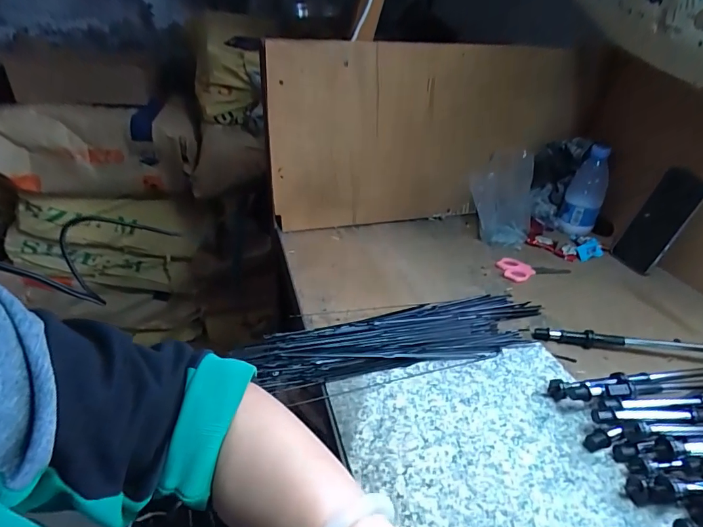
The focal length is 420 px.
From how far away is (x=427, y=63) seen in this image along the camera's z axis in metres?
0.533

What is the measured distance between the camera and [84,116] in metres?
1.026

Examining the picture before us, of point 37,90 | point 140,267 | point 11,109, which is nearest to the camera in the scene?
point 11,109

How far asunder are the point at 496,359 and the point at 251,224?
2.572 ft

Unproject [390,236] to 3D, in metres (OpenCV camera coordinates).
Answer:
(0.071, -0.049, 0.759)

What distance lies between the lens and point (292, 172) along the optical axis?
66.7 centimetres

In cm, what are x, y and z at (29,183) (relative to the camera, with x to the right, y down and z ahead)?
(-71.7, -17.9, 96.8)

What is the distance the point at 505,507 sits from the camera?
32.5 centimetres

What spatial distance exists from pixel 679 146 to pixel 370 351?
1.895 feet

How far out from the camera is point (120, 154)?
40.06 inches

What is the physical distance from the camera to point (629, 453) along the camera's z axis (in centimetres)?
35.7

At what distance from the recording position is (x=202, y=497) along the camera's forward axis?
25.8 cm

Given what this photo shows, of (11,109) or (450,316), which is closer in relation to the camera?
(450,316)

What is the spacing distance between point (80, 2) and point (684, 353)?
1.590 meters

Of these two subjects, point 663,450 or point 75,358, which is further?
point 663,450

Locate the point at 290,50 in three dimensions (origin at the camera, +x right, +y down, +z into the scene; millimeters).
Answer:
(-78, -279, 555)

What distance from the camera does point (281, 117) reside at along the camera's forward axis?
2.093 feet

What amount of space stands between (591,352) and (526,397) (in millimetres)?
147

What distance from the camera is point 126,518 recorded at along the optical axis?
0.852ft

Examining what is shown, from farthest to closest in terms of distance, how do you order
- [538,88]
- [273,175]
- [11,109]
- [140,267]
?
[140,267] > [11,109] > [538,88] > [273,175]

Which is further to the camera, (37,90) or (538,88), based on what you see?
(37,90)

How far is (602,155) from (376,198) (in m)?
0.390

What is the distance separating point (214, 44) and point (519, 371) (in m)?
1.034
